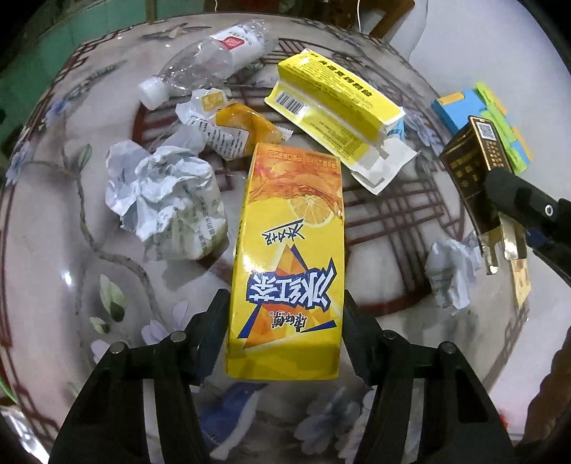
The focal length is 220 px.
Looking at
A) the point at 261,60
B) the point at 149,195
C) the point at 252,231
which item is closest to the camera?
the point at 149,195

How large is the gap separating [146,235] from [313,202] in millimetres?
87

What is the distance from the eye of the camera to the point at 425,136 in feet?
0.855

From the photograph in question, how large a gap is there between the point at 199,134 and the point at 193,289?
93 mm

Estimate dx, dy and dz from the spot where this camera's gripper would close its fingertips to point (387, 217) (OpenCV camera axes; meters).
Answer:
(0.097, -0.050, 0.052)

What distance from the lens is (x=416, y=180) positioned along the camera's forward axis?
0.215m

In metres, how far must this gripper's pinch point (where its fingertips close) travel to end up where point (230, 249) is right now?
0.043

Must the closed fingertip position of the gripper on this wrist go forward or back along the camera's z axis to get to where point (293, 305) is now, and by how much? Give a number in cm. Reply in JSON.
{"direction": "back", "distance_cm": 3.3}

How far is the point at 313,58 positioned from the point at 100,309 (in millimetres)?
265

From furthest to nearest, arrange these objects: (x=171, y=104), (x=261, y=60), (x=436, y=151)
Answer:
(x=436, y=151) > (x=261, y=60) > (x=171, y=104)

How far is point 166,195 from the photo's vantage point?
8.8 cm

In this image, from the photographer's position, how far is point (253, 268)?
0.101m

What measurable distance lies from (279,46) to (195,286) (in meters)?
0.358

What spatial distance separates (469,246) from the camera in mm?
147

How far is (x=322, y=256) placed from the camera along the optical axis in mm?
108

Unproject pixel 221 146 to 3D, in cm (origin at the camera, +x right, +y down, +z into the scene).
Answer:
(-4.5, -6.5, 14.8)

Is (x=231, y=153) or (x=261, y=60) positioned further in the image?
(x=261, y=60)

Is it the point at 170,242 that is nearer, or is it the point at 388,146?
the point at 170,242

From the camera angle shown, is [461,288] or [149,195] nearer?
[149,195]

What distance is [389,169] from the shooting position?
6.38 inches

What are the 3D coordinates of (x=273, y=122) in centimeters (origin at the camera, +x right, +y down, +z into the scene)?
(-0.8, -10.5, 18.7)

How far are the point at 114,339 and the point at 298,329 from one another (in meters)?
0.122

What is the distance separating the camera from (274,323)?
0.308 feet

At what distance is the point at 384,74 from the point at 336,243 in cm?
41.7

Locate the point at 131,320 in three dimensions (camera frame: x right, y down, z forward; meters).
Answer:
(-0.098, 0.056, 0.110)

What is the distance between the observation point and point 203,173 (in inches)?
3.81

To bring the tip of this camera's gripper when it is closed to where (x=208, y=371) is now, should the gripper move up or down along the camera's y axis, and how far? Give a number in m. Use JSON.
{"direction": "down", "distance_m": 0.020}
